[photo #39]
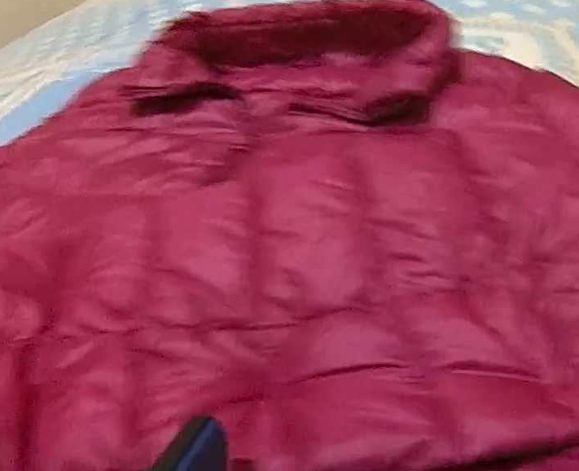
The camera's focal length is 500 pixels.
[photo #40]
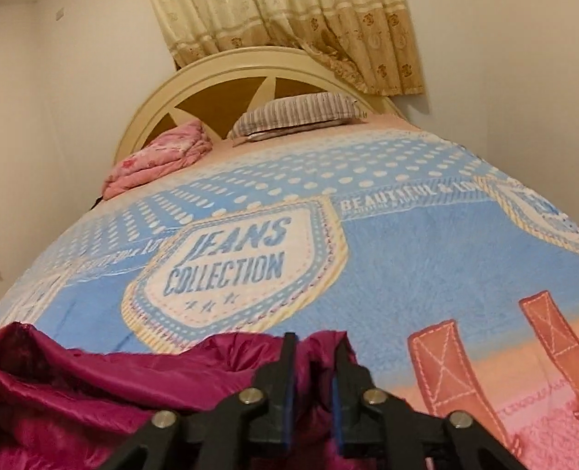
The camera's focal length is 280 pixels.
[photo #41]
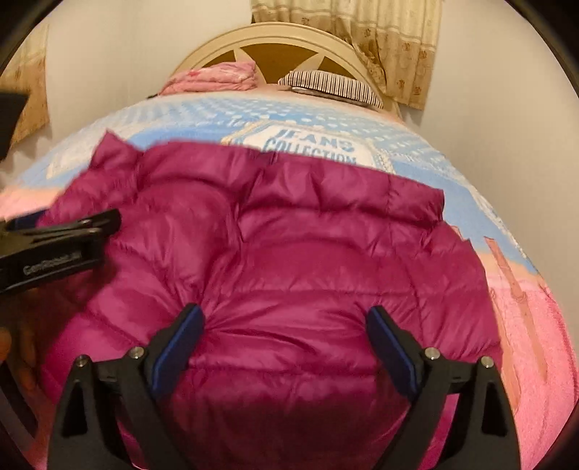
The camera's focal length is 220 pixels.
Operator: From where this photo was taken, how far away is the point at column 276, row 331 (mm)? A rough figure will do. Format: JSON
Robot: {"estimate_mm": 109}
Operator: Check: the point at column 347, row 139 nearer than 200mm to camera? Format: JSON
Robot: {"estimate": false}
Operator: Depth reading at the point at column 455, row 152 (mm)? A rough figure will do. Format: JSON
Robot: {"estimate_mm": 1333}
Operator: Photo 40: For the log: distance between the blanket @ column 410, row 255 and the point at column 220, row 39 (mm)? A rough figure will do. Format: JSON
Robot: {"estimate_mm": 1592}
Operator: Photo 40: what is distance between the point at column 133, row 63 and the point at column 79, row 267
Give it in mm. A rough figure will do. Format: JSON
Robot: {"estimate_mm": 1475}
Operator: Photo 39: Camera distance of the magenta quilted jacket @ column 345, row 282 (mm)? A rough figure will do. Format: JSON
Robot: {"estimate_mm": 173}
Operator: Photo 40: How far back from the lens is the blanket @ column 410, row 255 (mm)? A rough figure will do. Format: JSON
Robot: {"estimate_mm": 294}
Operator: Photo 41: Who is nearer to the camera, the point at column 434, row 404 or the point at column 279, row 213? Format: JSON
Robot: {"estimate": "point at column 434, row 404"}
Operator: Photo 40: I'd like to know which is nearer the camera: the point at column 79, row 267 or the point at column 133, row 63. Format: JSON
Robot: {"estimate": "point at column 79, row 267"}
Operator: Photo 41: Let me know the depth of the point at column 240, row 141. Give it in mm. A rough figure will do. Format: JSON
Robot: {"estimate_mm": 362}
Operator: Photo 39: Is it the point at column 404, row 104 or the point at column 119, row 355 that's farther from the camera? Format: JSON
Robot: {"estimate": "point at column 404, row 104"}
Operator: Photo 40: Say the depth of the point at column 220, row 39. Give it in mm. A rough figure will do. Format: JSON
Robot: {"estimate_mm": 1282}
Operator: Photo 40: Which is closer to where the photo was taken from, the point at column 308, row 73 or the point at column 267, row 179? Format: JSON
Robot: {"estimate": "point at column 267, row 179"}
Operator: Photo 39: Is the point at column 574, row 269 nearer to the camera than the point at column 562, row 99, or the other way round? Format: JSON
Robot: {"estimate": "point at column 574, row 269"}
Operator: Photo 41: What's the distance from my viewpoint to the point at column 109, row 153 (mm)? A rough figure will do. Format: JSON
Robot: {"estimate_mm": 157}
